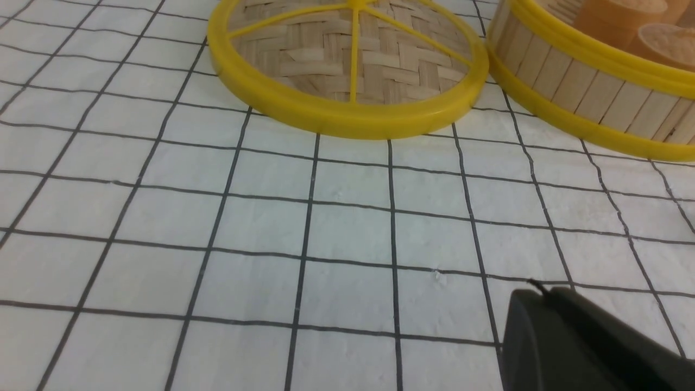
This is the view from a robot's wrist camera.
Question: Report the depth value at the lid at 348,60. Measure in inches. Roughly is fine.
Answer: Around 14 in.

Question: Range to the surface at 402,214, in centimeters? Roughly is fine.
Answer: Roughly 28 cm.

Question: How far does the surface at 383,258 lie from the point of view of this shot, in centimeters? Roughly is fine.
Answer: I'd say 26 cm.

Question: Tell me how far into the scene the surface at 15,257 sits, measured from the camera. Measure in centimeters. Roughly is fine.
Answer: 23 cm, roughly.

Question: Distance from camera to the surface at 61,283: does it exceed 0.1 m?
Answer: yes

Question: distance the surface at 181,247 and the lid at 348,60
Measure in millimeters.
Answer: Roughly 177 mm in a straight line.

